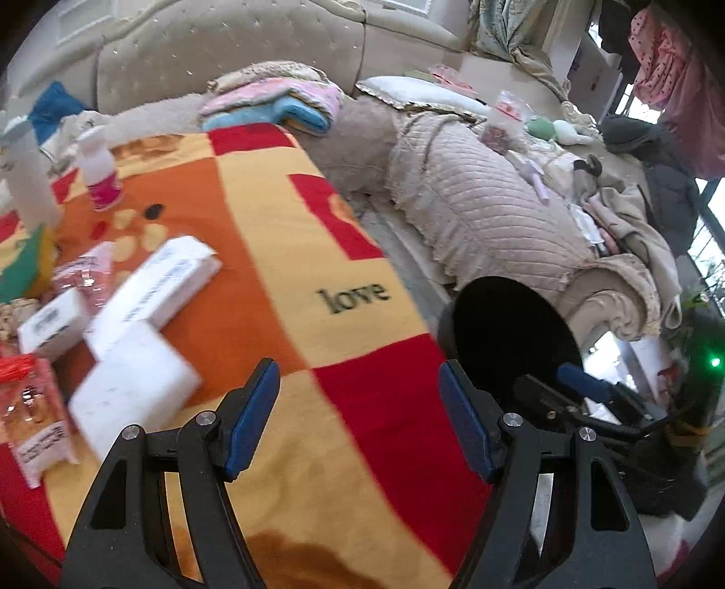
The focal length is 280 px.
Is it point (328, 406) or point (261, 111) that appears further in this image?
point (261, 111)

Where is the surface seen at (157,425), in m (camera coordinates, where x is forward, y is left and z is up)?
(0.118, 0.118, -0.076)

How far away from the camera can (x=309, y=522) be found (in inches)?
4.56

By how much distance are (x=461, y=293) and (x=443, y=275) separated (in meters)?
0.718

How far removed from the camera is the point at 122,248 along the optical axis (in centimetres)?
20.1

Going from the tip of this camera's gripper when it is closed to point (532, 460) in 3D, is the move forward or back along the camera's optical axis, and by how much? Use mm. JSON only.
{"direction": "back", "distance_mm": 76}

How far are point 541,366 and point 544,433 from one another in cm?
31.7

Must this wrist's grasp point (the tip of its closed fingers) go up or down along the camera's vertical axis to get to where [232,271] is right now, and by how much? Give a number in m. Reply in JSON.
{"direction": "up", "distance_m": 0.054}

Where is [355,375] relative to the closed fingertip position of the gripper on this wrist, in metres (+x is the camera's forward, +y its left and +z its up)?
(0.051, 0.002, -0.018)

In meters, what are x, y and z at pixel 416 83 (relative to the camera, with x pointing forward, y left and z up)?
(1.128, -0.301, 1.112)

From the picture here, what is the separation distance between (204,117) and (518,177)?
1.065m

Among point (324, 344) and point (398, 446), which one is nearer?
point (398, 446)

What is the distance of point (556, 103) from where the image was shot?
92.1cm

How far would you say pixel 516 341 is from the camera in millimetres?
347

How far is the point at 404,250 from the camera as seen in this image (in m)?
1.044

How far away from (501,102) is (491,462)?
1234 millimetres

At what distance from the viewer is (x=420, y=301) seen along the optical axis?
2.988 feet

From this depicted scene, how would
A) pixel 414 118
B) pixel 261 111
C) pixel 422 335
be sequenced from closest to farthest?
pixel 422 335 → pixel 261 111 → pixel 414 118

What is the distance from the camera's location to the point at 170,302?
6.62 inches

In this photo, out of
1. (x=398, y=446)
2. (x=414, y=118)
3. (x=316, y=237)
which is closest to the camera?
(x=398, y=446)

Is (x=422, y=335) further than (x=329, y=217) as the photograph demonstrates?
No

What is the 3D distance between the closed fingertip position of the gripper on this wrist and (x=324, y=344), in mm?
64

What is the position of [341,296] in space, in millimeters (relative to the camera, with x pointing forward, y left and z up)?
(221, 13, 0)

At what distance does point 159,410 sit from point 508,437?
6.59 inches

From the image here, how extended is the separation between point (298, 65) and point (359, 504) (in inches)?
49.14

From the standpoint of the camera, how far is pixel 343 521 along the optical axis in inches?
4.69

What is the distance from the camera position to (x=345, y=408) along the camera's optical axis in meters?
0.163
